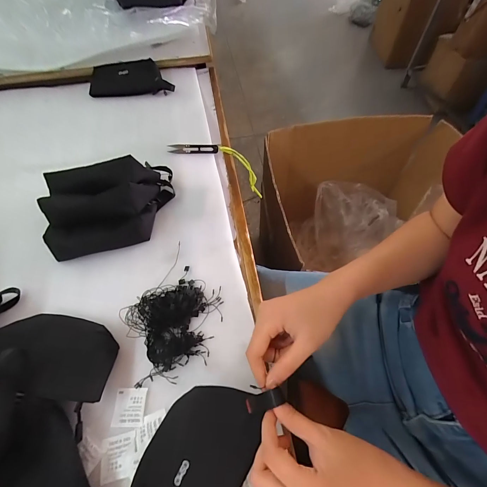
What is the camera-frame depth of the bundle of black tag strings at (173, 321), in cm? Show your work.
Edges: (177, 252), (176, 379)
Real size across the view ≈ 17.9 cm
Apparent size = sqrt((177 - 176)^2 + (379 - 252)^2) = 127 px
Focal length ≈ 270 px
Depth = focal length * real size / apparent size = 270 * 17.9 / 127 = 38.1 cm
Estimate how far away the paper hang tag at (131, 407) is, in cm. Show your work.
Edges: (129, 387), (129, 427)
Real size across the view ≈ 5.0 cm
Apparent size = 427 - 387 = 40 px
Depth = focal length * real size / apparent size = 270 * 5.0 / 40 = 33.8 cm
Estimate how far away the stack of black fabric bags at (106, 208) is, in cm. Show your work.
Edges: (46, 218), (174, 191)
Real size across the view ≈ 22.4 cm
Apparent size = sqrt((174 - 46)^2 + (218 - 191)^2) = 131 px
Depth = focal length * real size / apparent size = 270 * 22.4 / 131 = 46.2 cm
